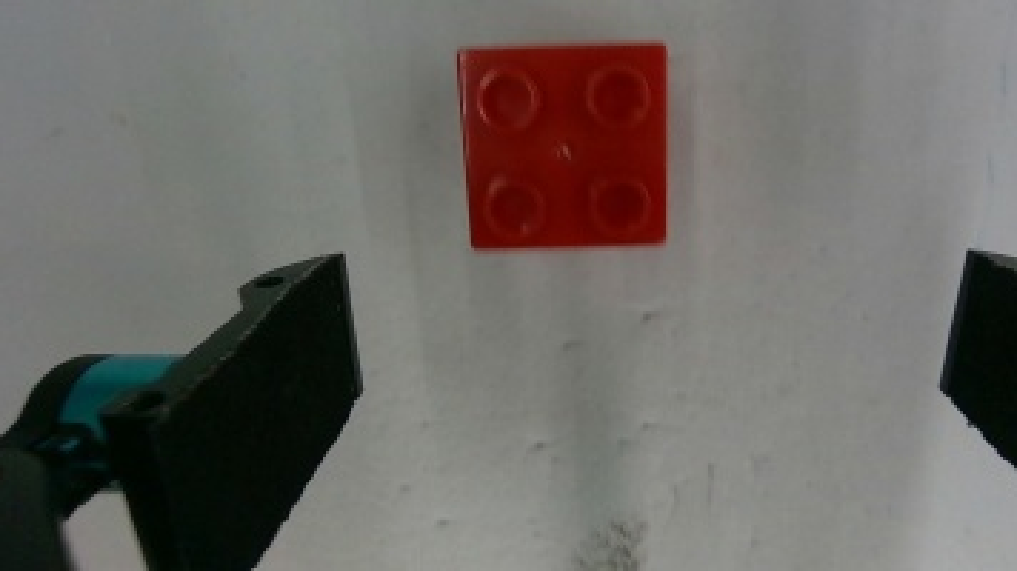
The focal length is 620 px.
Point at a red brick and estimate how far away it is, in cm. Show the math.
Pixel: (564, 147)
Endpoints: (463, 148), (665, 143)
Size in pixels = √((665 − 463)² + (148 − 143)²) = 202 px
Physical size ≈ 3.9 cm
Distance = focal length × physical size / size in pixels = 620 × 3.9 / 202 = 12.0 cm
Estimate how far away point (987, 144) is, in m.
0.141
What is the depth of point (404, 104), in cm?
13.6
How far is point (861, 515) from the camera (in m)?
0.166
